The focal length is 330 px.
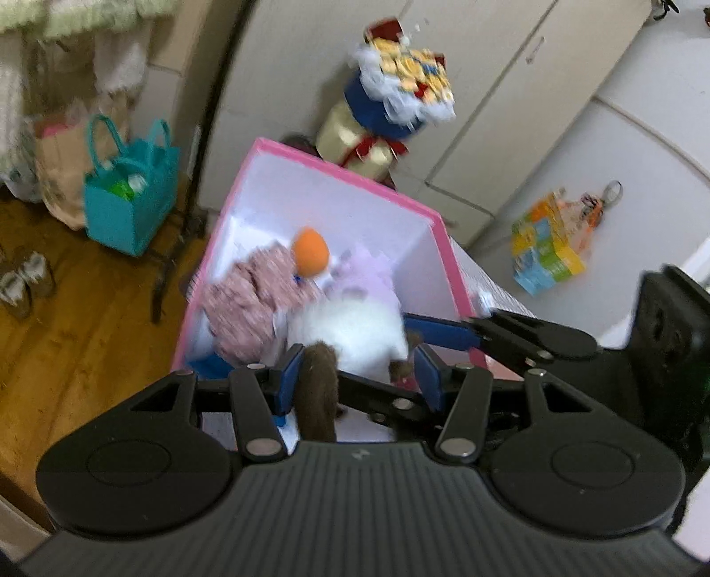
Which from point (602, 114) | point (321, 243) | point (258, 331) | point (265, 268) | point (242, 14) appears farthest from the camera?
point (602, 114)

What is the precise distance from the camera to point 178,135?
977 millimetres

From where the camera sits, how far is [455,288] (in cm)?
29.2

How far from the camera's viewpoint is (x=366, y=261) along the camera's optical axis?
36.1cm

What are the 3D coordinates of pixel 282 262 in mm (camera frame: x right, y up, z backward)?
(-60, 9, -256)

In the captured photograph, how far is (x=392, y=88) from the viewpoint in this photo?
1.884 ft

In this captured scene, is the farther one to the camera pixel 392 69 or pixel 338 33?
pixel 338 33

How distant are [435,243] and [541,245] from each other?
66.9 centimetres

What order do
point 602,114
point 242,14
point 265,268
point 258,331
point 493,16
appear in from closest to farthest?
point 258,331, point 265,268, point 242,14, point 493,16, point 602,114

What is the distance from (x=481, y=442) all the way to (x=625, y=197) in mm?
1014

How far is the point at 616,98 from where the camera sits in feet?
2.483

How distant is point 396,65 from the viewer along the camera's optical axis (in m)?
0.570

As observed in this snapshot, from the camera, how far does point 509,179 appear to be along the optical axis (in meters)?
1.094

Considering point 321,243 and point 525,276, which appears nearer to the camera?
point 321,243

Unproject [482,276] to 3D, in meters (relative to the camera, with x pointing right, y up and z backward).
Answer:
(0.238, -0.005, -0.608)

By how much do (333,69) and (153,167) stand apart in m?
0.542

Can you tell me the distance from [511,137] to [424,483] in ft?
3.775

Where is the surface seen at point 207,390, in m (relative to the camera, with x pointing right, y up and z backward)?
(-0.046, -0.035, -0.089)

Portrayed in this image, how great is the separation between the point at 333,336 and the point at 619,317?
842 mm

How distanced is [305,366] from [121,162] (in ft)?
2.990

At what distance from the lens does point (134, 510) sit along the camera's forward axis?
3.5cm

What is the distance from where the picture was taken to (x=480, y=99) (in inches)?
33.76

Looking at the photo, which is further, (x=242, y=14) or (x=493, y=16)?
(x=493, y=16)
